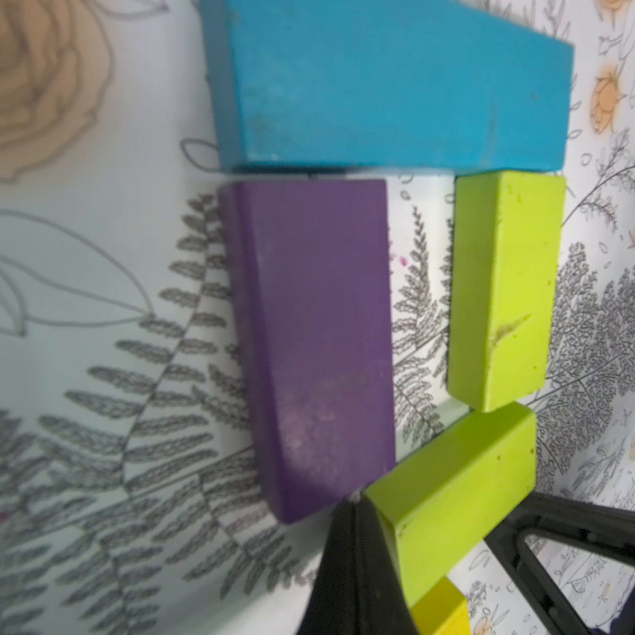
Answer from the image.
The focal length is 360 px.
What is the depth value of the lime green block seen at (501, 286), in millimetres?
92 millimetres from the camera.

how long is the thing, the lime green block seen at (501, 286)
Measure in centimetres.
Somewhere around 5.9 centimetres.

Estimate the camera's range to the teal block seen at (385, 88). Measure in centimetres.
Its depth is about 6.3 centimetres.

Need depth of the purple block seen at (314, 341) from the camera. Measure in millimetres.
Somewhere near 64 millimetres.

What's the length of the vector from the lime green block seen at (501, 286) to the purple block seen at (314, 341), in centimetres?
About 5.4 centimetres, straight-line.

